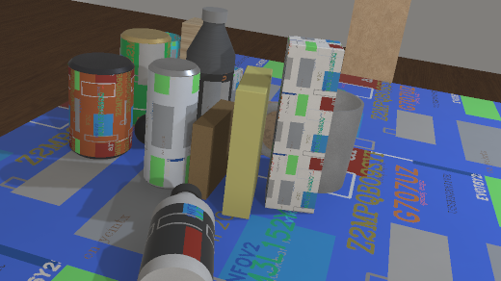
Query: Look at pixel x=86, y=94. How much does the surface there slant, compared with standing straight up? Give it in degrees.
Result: 0
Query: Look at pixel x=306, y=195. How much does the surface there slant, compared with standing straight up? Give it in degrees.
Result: 0
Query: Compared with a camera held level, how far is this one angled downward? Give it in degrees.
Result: 24
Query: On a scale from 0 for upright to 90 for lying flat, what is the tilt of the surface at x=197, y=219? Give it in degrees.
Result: 65
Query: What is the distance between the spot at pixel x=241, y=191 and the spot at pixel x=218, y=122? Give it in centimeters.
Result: 7.5
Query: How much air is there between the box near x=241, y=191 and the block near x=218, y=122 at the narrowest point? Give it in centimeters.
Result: 1.0
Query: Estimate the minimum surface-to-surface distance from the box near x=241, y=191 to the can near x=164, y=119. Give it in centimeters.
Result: 4.4
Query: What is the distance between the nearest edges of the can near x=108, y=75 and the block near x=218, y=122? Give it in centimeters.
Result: 10.0
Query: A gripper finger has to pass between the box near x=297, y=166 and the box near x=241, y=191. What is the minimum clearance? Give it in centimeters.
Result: 1.1
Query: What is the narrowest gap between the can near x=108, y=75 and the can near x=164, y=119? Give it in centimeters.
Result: 4.6
